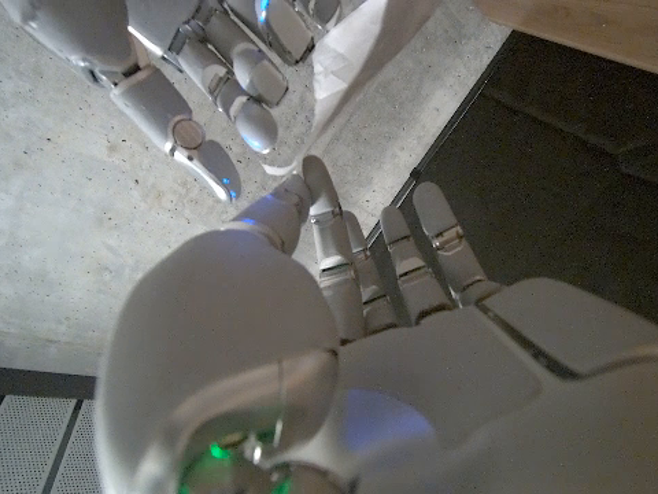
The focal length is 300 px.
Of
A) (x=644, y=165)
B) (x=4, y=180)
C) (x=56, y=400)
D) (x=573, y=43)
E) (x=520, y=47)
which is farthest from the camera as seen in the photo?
(x=56, y=400)

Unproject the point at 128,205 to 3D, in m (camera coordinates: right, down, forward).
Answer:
(-0.498, -0.095, 0.786)

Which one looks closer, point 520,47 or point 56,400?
point 520,47

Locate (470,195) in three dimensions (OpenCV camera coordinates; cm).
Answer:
(29.5, -9.7, 62.1)

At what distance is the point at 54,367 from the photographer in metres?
1.100

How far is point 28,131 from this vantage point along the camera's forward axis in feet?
2.133

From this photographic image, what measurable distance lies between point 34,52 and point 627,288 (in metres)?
0.991

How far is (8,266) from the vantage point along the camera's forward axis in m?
0.830

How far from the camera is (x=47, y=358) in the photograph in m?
1.068

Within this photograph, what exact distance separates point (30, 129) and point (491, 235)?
927mm

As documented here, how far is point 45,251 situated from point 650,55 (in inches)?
48.99

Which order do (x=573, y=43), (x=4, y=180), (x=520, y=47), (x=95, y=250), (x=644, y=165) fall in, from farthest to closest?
(x=95, y=250) > (x=4, y=180) > (x=520, y=47) > (x=573, y=43) > (x=644, y=165)

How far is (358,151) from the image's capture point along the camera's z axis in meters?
0.819

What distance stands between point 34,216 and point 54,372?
0.641 meters

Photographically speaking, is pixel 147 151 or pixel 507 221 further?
pixel 147 151

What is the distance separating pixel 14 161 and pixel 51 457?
812mm

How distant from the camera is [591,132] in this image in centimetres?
45.7

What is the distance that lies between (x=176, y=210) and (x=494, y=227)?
2.479 feet

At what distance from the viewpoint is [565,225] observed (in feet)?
1.464

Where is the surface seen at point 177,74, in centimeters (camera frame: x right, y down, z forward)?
(-30.2, -31.6, 63.4)

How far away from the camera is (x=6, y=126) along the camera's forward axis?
2.097 ft

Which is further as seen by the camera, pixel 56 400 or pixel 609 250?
pixel 56 400

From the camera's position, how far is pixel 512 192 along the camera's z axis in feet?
1.775
